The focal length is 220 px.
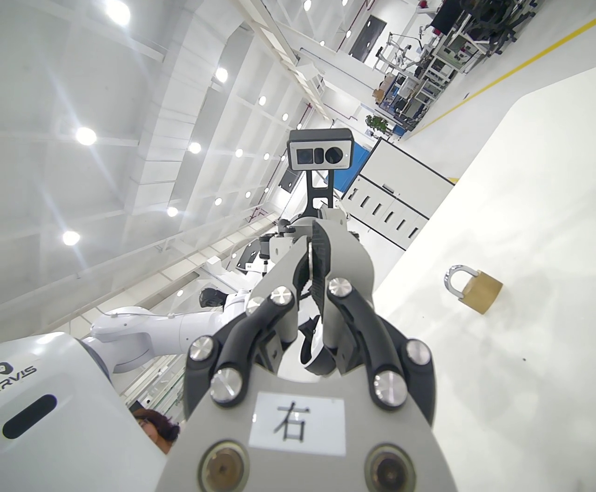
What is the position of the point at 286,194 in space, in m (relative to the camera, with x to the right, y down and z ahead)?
(-0.419, -1.213, 6.607)

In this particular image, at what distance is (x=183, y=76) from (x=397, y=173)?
3164 mm

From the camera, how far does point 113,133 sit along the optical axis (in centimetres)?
272.3

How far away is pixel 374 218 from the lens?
2.267 meters

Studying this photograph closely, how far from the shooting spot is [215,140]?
4.290 m

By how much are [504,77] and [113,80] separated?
456.8 cm

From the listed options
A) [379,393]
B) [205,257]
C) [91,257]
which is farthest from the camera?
[205,257]

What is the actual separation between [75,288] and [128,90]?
310.8 centimetres

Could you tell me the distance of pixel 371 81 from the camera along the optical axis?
478.8cm

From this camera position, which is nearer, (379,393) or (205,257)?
(379,393)

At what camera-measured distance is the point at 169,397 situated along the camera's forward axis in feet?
13.393

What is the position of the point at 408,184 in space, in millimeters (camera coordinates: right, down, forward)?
(1032, -490, 2118)

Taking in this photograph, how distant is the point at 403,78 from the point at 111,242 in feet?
23.156

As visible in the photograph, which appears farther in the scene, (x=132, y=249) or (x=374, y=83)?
(x=374, y=83)

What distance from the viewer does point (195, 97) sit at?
3287 millimetres

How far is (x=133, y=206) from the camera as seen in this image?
11.143ft

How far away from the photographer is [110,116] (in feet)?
8.471

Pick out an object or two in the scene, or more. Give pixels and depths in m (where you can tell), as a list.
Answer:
- key (310, 259)
- white bench (522, 195): 0.287 m
- lock (478, 288): 0.249 m
